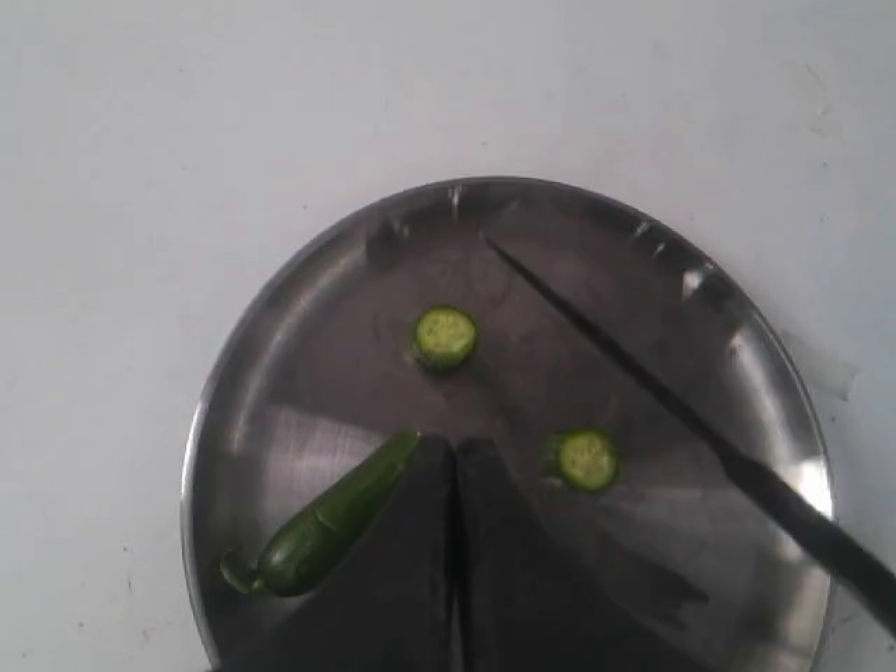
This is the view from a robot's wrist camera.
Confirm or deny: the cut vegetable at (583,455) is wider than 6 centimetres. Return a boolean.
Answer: false
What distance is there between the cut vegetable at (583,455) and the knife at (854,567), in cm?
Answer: Looks like 13.6 centimetres.
